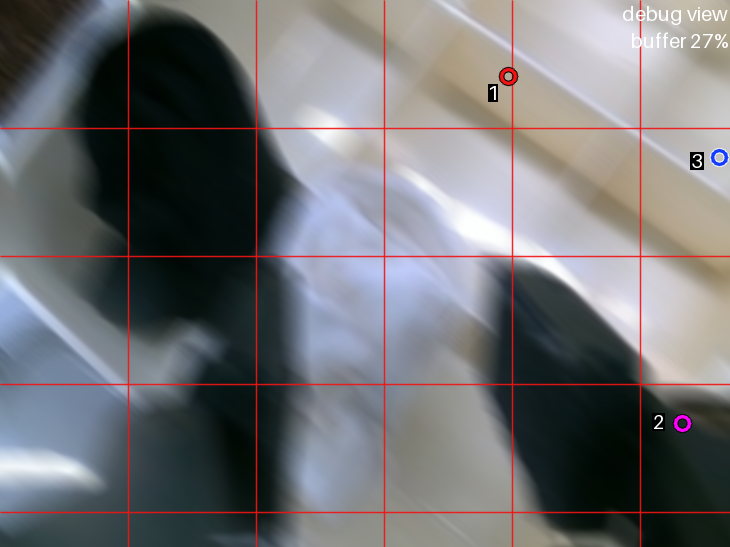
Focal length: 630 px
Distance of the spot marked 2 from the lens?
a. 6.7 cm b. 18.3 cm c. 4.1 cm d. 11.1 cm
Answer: a
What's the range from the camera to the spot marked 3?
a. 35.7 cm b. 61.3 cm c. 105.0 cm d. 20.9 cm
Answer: d
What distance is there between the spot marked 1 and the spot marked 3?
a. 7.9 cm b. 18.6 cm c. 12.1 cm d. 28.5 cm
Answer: a
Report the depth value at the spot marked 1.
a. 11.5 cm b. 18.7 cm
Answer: b
